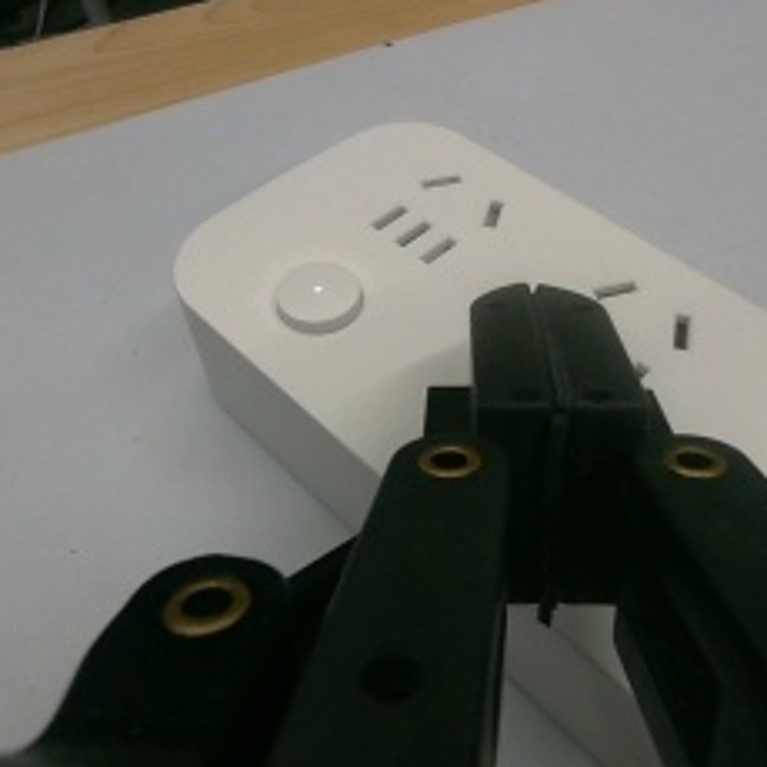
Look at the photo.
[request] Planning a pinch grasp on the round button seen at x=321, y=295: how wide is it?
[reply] 1.4 centimeters
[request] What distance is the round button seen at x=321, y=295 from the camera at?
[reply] 12.2 centimeters
